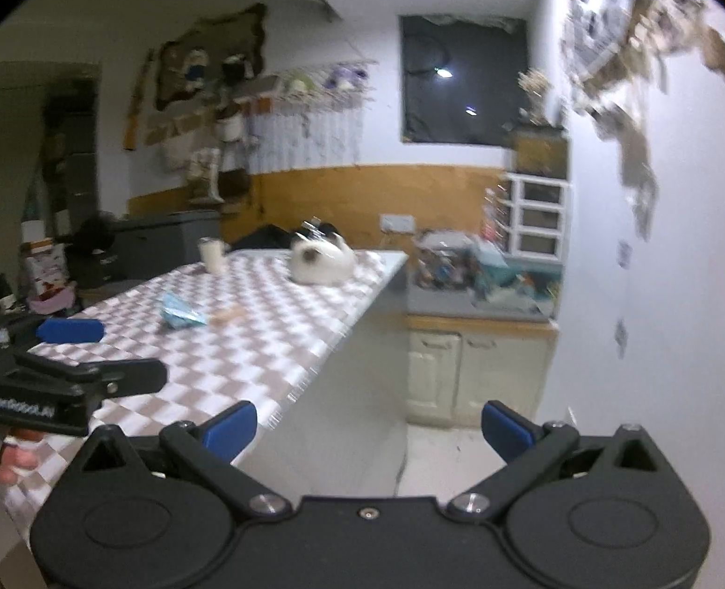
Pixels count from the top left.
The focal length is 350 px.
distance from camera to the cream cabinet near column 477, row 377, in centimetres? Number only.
128.5
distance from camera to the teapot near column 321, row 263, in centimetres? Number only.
82.9
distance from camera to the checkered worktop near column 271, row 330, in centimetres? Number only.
59.3
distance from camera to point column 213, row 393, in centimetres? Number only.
40.5
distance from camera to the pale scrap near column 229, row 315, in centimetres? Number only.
65.1
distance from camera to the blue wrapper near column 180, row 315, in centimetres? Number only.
59.6
